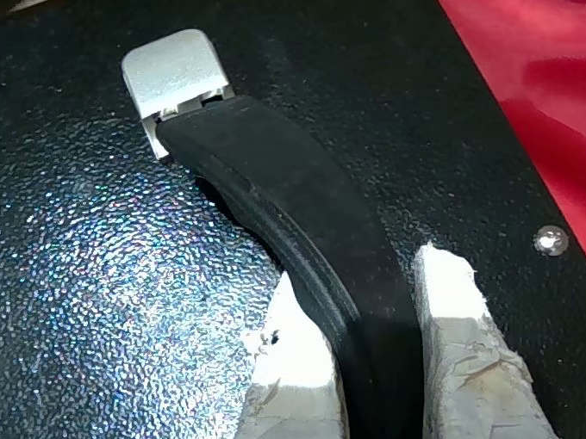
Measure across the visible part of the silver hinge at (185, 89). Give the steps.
Actual size ≈ 2.7 cm
Edge pixels: (138, 109), (224, 74)
Size in the image = √((224 - 138)² + (109 - 74)²) = 93 px
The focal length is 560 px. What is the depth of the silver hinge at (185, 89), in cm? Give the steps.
Distance = focal length × actual size / size in the image = 560 × 2.7 / 93 = 16.3 cm
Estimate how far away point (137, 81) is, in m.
0.162
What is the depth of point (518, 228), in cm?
15.7
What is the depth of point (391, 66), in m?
0.170
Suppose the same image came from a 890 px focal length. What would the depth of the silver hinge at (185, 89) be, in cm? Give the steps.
Distance = focal length × actual size / size in the image = 890 × 2.7 / 93 = 25.8 cm
